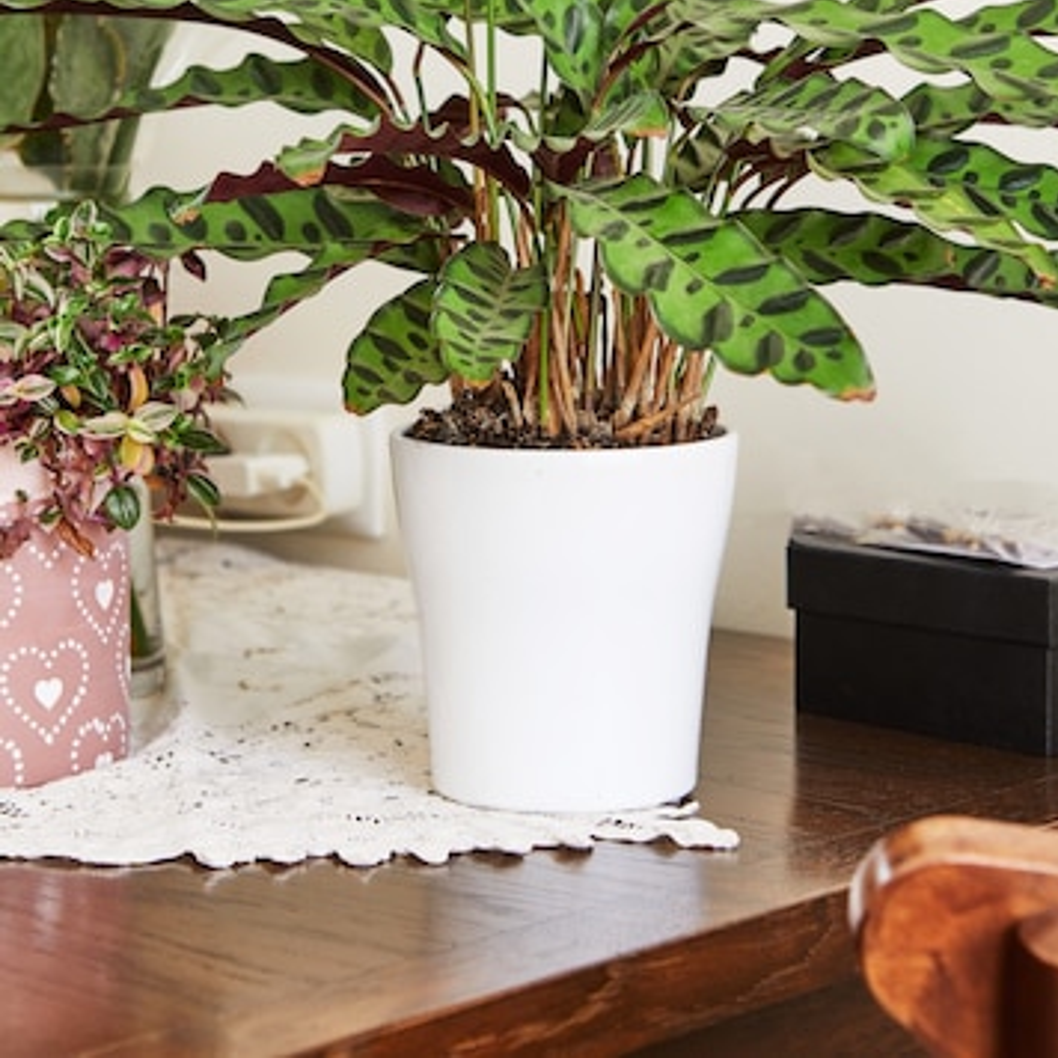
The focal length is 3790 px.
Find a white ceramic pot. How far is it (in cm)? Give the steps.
Pixel: (566, 616)
Edges: (563, 453), (566, 809)
Size in pixels = √((566 - 563)² + (809 - 453)²) = 356 px
Physical size ≈ 13.7 cm
Depth = focal length × physical size / size in pixels = 3790 × 13.7 / 356 = 145.9 cm
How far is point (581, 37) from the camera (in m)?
1.465
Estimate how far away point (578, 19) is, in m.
1.465
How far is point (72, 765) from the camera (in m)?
1.532
